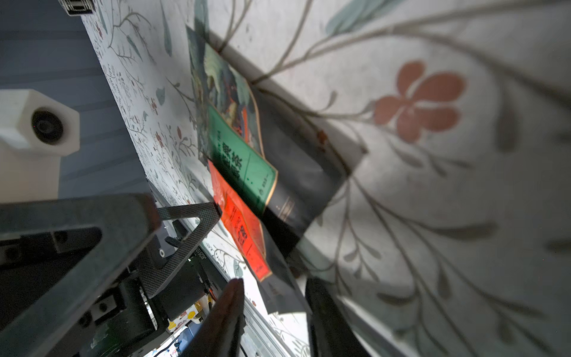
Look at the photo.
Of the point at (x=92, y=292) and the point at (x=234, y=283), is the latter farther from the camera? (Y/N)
Y
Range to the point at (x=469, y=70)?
34 mm
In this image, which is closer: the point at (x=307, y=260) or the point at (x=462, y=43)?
the point at (x=462, y=43)
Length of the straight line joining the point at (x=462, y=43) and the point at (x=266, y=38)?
50 mm
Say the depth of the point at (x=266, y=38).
64 mm
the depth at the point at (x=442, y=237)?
47 mm
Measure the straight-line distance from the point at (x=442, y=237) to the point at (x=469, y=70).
33 mm
